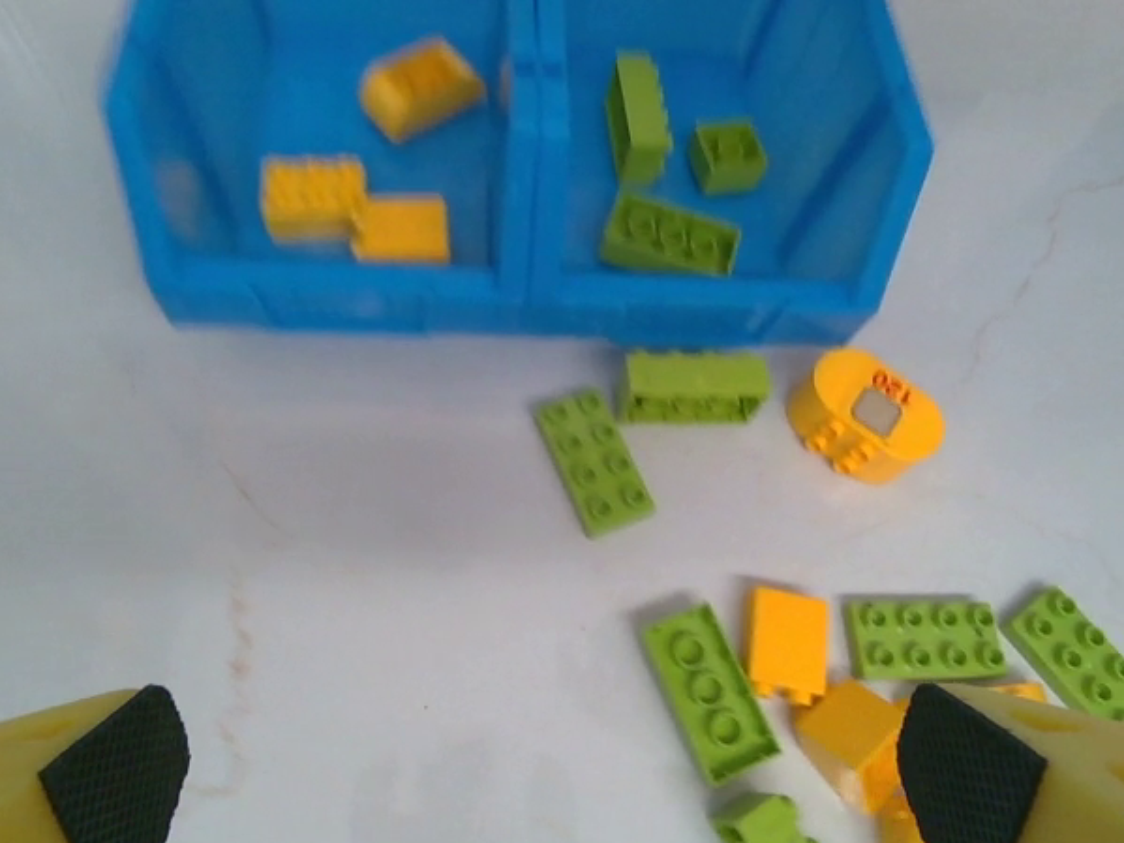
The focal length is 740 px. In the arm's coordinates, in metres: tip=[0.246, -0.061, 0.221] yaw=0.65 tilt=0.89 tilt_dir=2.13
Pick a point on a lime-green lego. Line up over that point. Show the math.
Lime-green lego: pixel (702, 680)
Going straight down, the gripper lands at: (482, 772)
Error right in the picture ≈ 0.088 m
Error up in the picture ≈ 0.033 m
Picture right, in the arm's axes = (cos(yaw), sin(yaw)) = (cos(0.65), sin(0.65)) = (0.796, 0.605)
Picture up, in the arm's axes = (-sin(yaw), cos(yaw)) = (-0.605, 0.796)
Move = error right × picture right + error up × picture up = 0.088 × (0.796, 0.605) + 0.033 × (-0.605, 0.796) = (0.050, 0.080) m
New position = tip + move = (0.246, -0.061) + (0.050, 0.080) = (0.296, 0.019) m
Distance to move = √(0.050² + 0.080²) = 0.094 m
Already lined up (within 0.02 m)? 0.094 ≥ 0.02, so no
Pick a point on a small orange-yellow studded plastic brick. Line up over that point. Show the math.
Small orange-yellow studded plastic brick: pixel (790, 624)
Going straight down, the gripper lands at: (482, 772)
Error right in the picture ≈ 0.125 m
Error up in the picture ≈ 0.055 m
Picture right, in the arm's axes = (cos(yaw), sin(yaw)) = (cos(0.65), sin(0.65)) = (0.796, 0.605)
Picture up, in the arm's axes = (-sin(yaw), cos(yaw)) = (-0.605, 0.796)
Move = error right × picture right + error up × picture up = 0.125 × (0.796, 0.605) + 0.055 × (-0.605, 0.796) = (0.066, 0.119) m
New position = tip + move = (0.246, -0.061) + (0.066, 0.119) = (0.312, 0.058) m
Distance to move = √(0.066² + 0.119²) = 0.136 m
Already lined up (within 0.02 m)? 0.136 ≥ 0.02, so no
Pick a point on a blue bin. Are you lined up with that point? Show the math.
Blue bin: pixel (222, 83)
Going straight down, the gripper lands at: (482, 772)
Error right in the picture ≈ -0.129 m
Error up in the picture ≈ 0.291 m
Picture right, in the arm's axes = (cos(yaw), sin(yaw)) = (cos(0.65), sin(0.65)) = (0.796, 0.605)
Picture up, in the arm's axes = (-sin(yaw), cos(yaw)) = (-0.605, 0.796)
Move = error right × picture right + error up × picture up = -0.129 × (0.796, 0.605) + 0.291 × (-0.605, 0.796) = (-0.279, 0.154) m
New position = tip + move = (0.246, -0.061) + (-0.279, 0.154) = (-0.033, 0.093) m
Distance to move = √((-0.279)² + 0.154²) = 0.319 m
Lined up (within 0.02 m)? 0.319 ≥ 0.02, so no
